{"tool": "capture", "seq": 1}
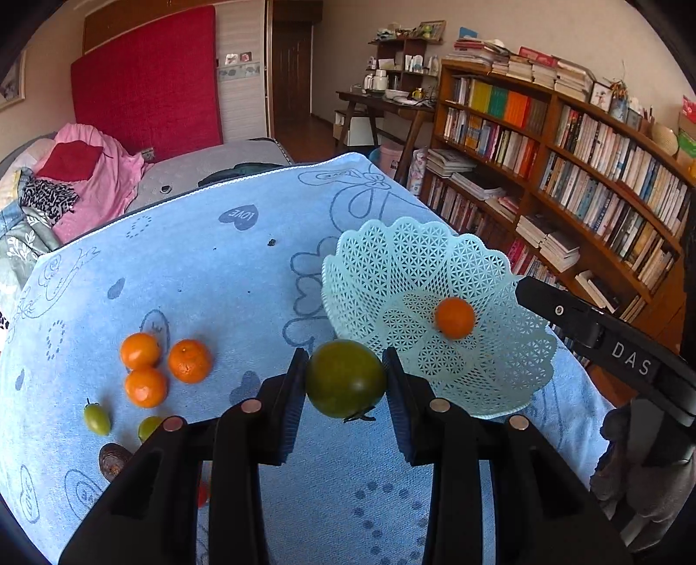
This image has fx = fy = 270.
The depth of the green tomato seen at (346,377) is 10.2 cm.
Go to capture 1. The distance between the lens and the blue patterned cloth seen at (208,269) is 29.6 cm.
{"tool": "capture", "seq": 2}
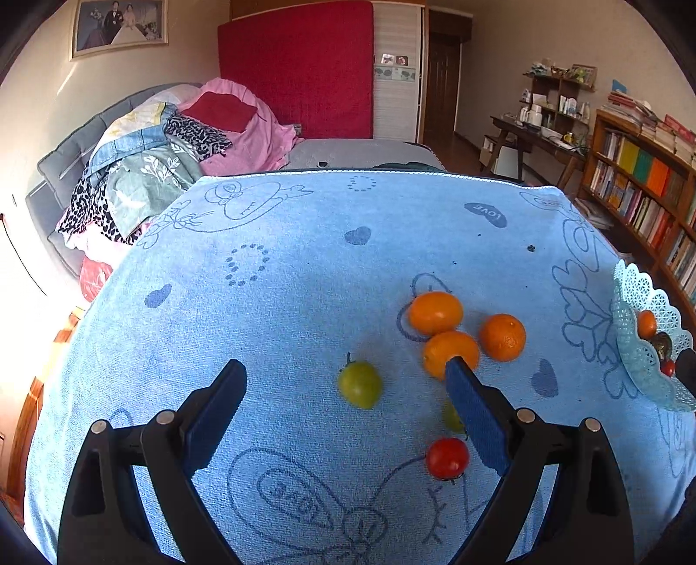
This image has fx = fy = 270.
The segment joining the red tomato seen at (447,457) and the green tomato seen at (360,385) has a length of 7.2 cm.
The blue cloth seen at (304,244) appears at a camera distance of 29.5 cm.
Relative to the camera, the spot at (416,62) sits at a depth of 226.3 cm.
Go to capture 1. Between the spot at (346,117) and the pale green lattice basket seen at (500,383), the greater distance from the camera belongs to the spot at (346,117).
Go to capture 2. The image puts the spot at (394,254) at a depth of 28.6 cm.
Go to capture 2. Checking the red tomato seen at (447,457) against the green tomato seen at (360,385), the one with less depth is the red tomato.
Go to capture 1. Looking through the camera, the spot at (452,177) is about 151.5 cm away.
